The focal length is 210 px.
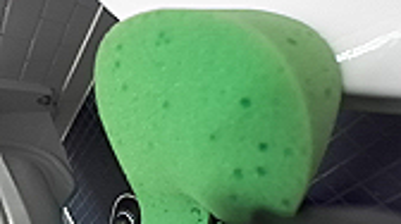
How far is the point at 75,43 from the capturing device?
2.254 ft

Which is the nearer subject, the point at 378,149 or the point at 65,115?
the point at 378,149

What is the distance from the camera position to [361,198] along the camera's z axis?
17.97 inches

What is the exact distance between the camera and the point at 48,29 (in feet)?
1.995

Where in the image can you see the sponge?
(215, 112)

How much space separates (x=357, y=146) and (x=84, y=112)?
37.57 inches

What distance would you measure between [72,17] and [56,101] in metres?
0.343

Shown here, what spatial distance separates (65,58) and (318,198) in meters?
0.860

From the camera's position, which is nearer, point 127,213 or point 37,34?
point 127,213

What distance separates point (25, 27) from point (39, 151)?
1.196 ft

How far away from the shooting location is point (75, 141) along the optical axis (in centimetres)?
96.8

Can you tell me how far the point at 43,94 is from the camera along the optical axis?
2.352 ft

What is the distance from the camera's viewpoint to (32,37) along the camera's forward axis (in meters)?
0.593

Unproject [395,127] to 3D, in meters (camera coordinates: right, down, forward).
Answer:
(0.406, 0.028, 0.418)

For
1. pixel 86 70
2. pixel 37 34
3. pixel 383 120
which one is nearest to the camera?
pixel 383 120

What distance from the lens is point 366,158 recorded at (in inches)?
17.52

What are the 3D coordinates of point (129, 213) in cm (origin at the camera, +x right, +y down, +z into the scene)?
(-13.6, 21.0, 43.8)

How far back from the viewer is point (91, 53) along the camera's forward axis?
29.34 inches
